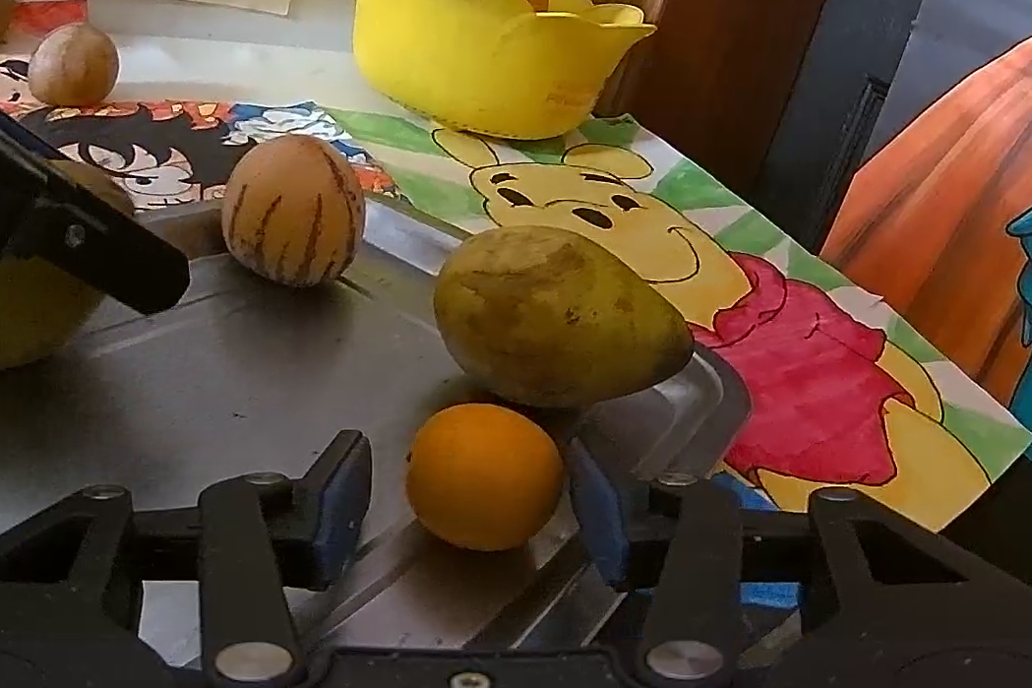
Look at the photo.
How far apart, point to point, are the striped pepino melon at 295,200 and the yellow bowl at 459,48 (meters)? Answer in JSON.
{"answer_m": 0.205}

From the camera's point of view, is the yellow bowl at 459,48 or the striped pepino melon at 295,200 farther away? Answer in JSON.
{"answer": "yellow bowl"}

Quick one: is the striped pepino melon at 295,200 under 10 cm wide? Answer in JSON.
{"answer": true}

